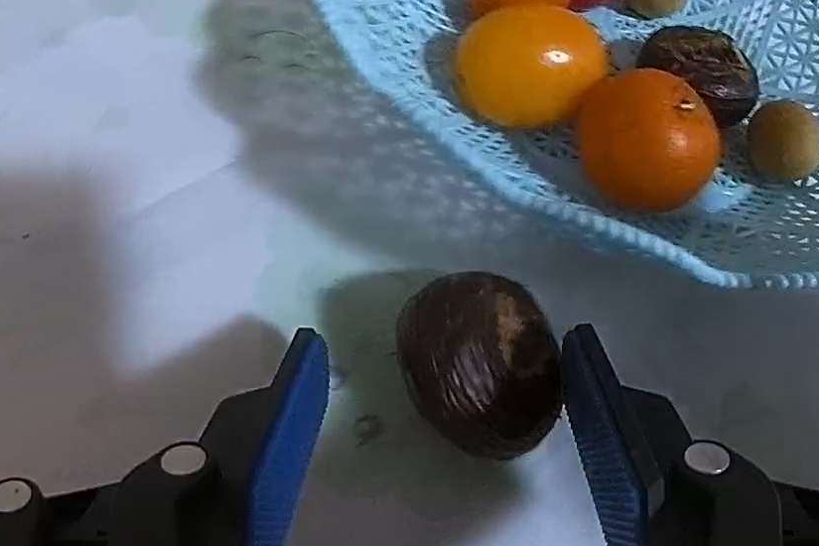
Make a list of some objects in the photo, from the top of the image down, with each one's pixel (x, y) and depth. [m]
- dark brown round fruit: [710, 62], 0.175 m
- orange fruit: [529, 66], 0.159 m
- orange fruit: [645, 139], 0.148 m
- dark brown round fruit: [478, 357], 0.111 m

